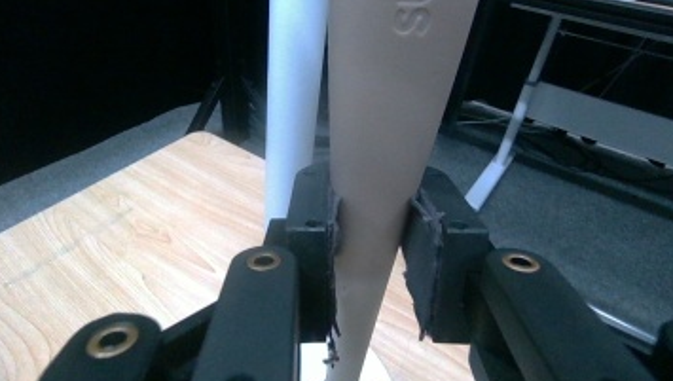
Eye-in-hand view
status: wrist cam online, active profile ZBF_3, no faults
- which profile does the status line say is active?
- The active profile is ZBF_3.
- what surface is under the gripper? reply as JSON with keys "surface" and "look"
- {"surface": "tabletop", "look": "light wood grain"}
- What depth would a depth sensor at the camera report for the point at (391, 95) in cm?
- 7.1 cm
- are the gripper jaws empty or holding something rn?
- holding something
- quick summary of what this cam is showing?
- A black two-jaw gripper is holding a tan, tapering object over a light wood-grain table, with a white pole-like object behind it and grey carpet in the background.
